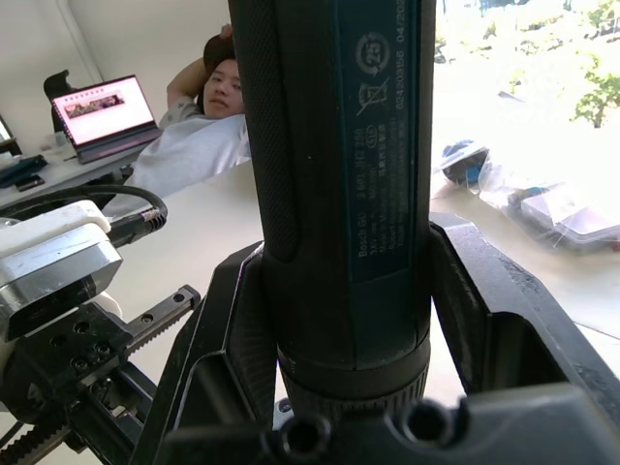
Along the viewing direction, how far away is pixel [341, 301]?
0.073 meters

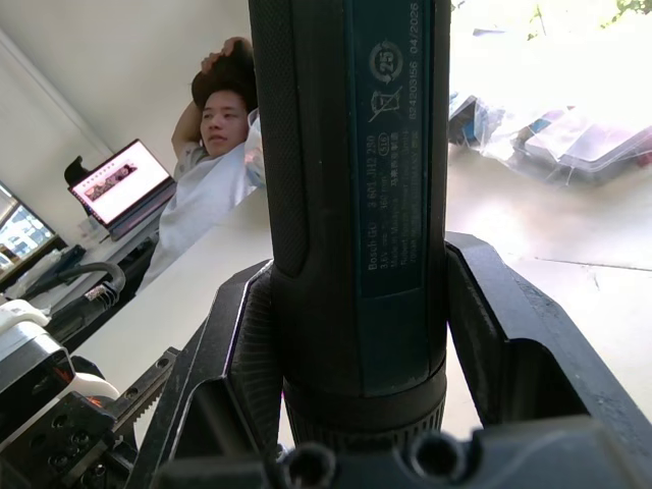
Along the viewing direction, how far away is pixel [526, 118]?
0.323 meters

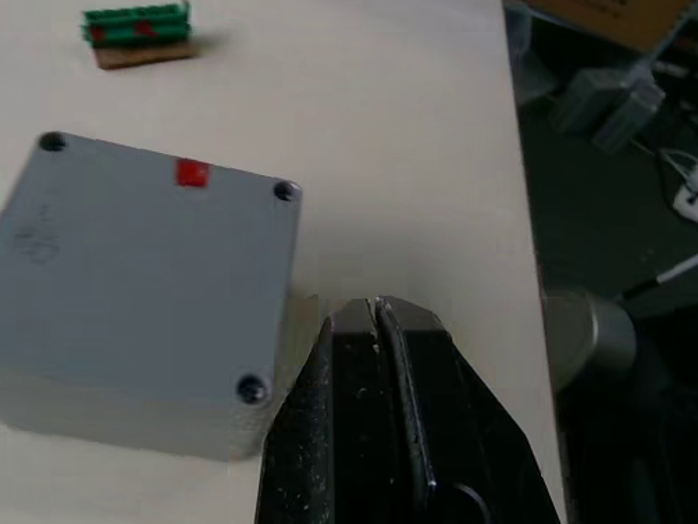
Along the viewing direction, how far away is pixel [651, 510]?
0.278 meters

